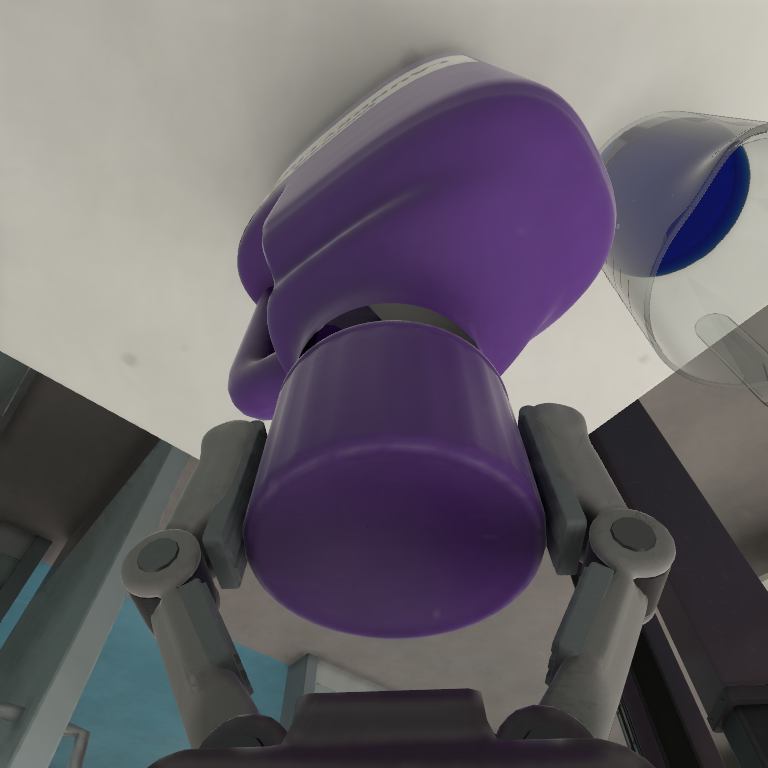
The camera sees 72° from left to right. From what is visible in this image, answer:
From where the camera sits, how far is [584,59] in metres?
0.32

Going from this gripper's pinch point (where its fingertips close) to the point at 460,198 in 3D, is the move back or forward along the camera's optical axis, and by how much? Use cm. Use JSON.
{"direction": "forward", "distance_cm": 2.5}

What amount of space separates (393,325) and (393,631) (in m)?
0.07

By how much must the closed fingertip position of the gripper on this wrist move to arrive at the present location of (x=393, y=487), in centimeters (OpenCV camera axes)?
(0.0, 0.2, -3.0)

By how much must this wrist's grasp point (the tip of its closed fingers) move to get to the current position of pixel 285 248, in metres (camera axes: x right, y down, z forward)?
(-0.033, -0.058, 0.049)

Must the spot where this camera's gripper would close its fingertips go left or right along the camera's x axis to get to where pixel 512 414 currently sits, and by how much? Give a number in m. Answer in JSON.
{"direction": "right", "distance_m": 0.026}

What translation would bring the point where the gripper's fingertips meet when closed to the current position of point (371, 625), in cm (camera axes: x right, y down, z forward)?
(-0.5, 3.5, -0.8)

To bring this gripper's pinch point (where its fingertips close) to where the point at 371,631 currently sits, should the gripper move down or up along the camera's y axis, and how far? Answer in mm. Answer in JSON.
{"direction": "down", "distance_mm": 37}

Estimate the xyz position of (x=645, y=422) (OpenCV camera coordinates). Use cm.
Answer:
(50.0, 7.4, 101.5)

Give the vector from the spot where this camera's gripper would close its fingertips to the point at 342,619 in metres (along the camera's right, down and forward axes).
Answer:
(-0.011, 0.033, -0.009)

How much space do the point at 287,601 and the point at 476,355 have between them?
0.06 m

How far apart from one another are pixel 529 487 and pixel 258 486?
1.85 inches

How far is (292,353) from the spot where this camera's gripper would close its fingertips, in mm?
52

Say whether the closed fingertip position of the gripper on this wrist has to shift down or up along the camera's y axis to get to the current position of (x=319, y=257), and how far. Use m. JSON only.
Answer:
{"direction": "up", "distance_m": 0.051}

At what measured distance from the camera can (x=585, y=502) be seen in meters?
0.09

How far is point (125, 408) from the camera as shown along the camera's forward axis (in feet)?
1.52

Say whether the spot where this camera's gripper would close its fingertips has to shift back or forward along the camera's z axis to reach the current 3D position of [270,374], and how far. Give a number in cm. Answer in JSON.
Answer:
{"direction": "forward", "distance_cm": 6.4}

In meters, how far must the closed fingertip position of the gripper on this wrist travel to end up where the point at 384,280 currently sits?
0.05

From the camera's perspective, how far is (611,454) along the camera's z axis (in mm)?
951

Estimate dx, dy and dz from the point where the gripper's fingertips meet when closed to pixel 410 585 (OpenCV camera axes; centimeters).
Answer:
(0.3, 2.4, -1.6)
